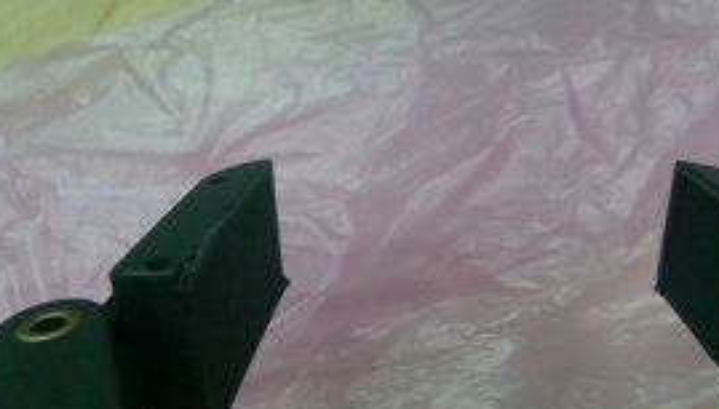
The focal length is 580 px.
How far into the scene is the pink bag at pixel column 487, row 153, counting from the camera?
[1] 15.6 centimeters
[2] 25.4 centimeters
1
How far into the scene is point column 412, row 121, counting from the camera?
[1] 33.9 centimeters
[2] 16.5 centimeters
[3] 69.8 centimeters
2
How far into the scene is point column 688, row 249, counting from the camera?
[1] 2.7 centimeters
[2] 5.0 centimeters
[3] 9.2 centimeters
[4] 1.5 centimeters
3
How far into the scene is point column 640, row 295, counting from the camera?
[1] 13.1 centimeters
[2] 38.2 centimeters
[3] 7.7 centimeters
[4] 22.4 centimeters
1
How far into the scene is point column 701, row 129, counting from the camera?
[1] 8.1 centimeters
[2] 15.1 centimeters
2
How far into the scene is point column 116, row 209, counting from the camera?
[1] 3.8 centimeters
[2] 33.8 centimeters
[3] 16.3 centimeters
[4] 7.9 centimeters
3
